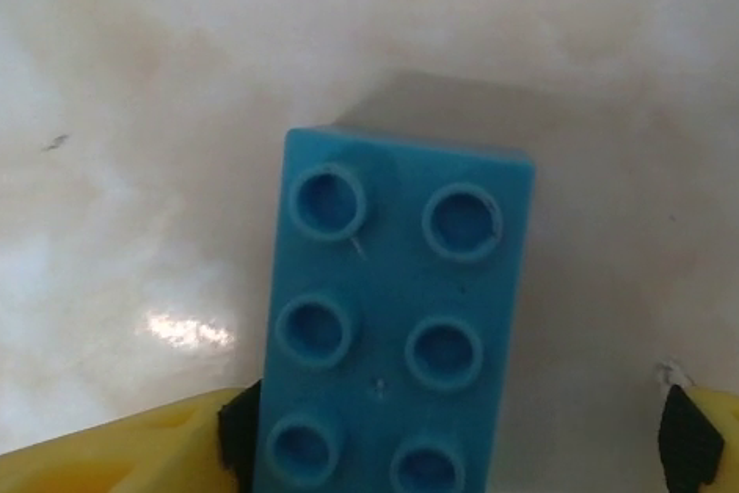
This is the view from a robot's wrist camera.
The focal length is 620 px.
gripper translation to the blue brick at pixel (389,322): 1cm to the left, then 2cm up, then 1cm back
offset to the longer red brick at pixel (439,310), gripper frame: longer red brick not found
